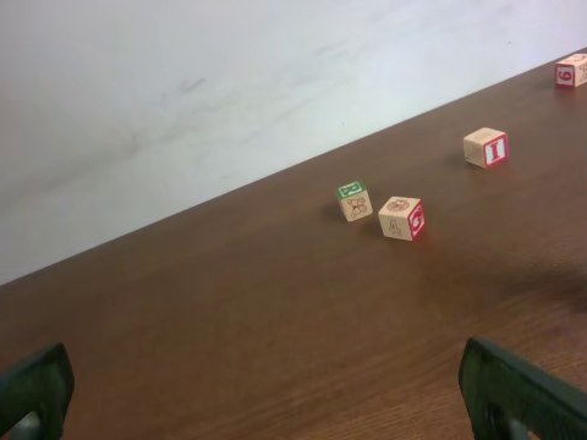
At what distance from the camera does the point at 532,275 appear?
About 30.3 cm
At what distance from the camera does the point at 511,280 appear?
About 30.6 cm
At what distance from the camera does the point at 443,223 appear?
About 38.9 cm
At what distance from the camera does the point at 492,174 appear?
About 43.0 cm
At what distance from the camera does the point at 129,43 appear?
About 50.7 cm
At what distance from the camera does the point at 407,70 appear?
About 58.8 cm
